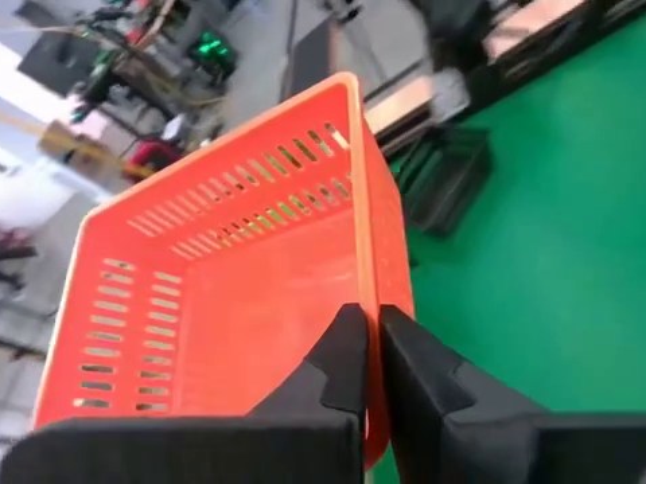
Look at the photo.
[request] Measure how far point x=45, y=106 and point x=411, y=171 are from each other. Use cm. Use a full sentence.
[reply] The vector from point x=45, y=106 to point x=411, y=171 has a length of 458.7 cm.
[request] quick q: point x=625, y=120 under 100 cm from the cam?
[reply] Yes
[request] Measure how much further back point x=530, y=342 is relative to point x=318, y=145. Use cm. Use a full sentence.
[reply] Point x=530, y=342 is more remote from the camera than point x=318, y=145 by 24.8 cm.
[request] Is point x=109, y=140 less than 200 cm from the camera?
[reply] No
